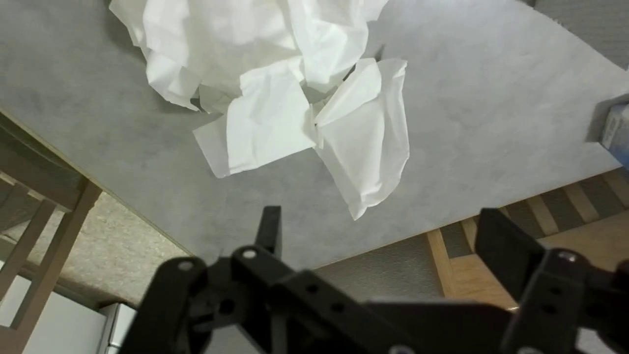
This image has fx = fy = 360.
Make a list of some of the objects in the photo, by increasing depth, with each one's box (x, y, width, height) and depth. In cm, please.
crumpled white paper: [110, 0, 299, 219]; 29.1 cm
wooden chair: [427, 170, 202, 139]; 57.9 cm
wooden chair: [0, 144, 101, 210]; 74.5 cm
white box: [98, 303, 38, 51]; 219.9 cm

